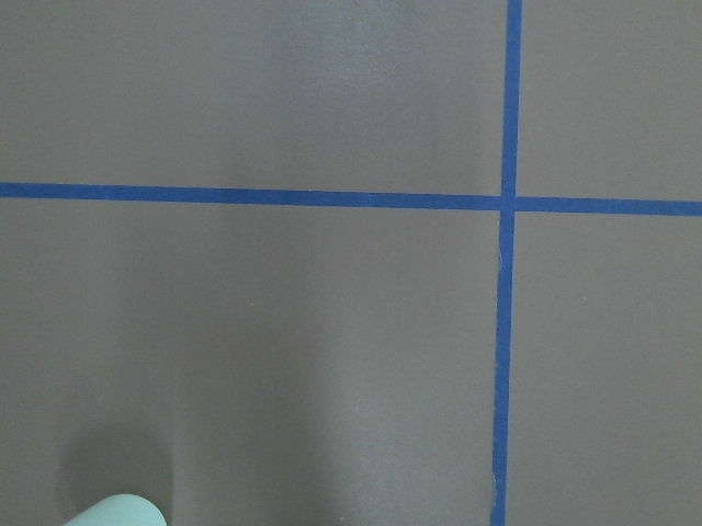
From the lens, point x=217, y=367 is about 33.9 cm away.
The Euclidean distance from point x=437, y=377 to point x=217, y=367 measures 14.8 cm.
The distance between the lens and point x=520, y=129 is 34.6 cm.
